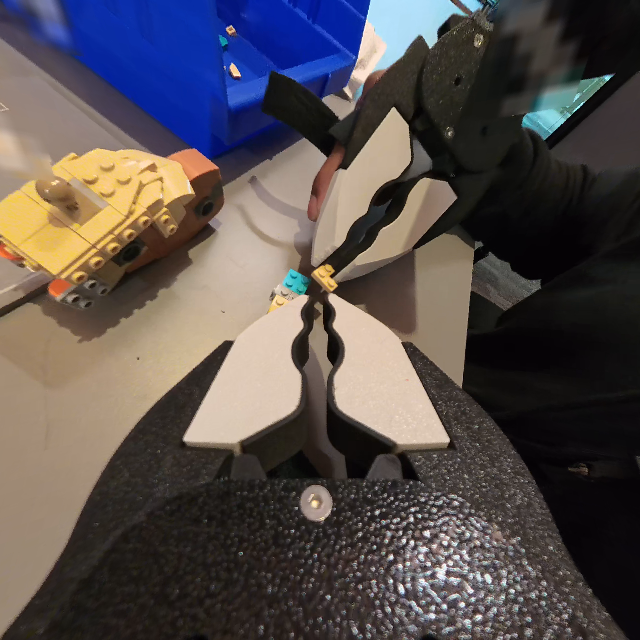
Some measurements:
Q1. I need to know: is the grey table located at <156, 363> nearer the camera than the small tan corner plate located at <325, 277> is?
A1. Yep.

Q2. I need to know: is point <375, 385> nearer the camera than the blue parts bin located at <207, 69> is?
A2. Yep.

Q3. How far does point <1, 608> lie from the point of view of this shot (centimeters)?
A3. 8.8

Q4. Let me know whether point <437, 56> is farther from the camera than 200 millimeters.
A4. Nope.

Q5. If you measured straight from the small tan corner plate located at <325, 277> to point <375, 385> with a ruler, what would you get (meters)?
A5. 0.099

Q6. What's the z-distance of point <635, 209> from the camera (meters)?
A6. 0.255

